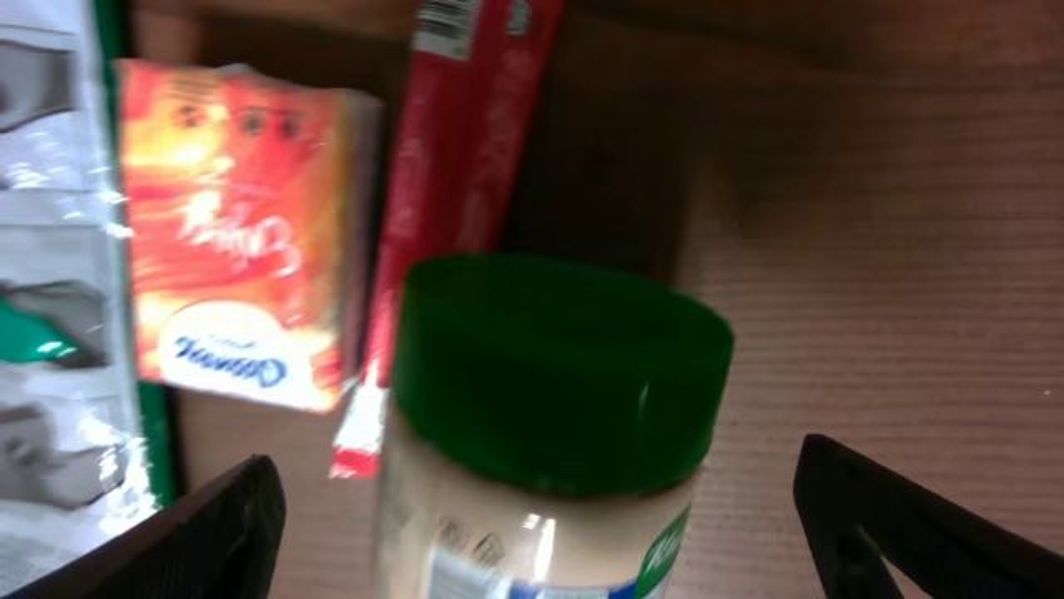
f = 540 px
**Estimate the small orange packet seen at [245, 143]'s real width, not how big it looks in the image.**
About 5.3 cm across.

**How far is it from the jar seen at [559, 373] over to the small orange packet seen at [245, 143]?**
Estimated: 8.4 cm.

